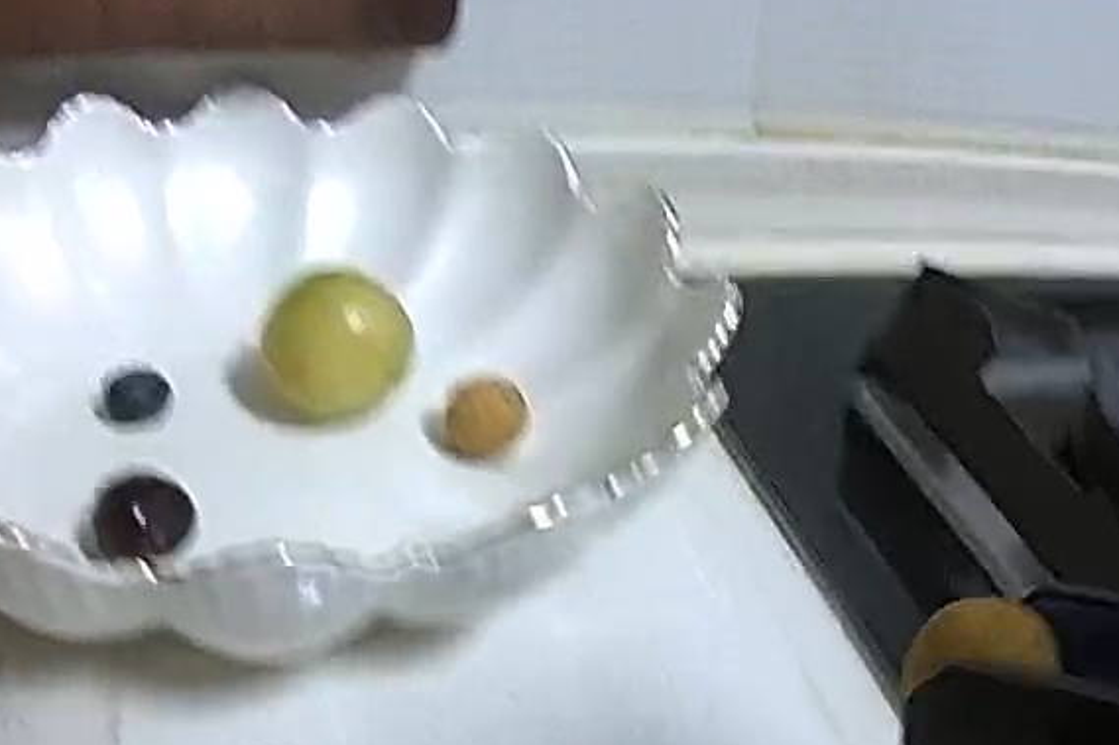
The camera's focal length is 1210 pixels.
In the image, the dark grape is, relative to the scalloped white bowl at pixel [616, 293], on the left.
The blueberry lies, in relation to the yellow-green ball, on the left side of it in the image.
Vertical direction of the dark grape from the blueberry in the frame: down
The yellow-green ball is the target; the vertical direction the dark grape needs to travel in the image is up.
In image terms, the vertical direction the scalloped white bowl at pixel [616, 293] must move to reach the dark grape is down.
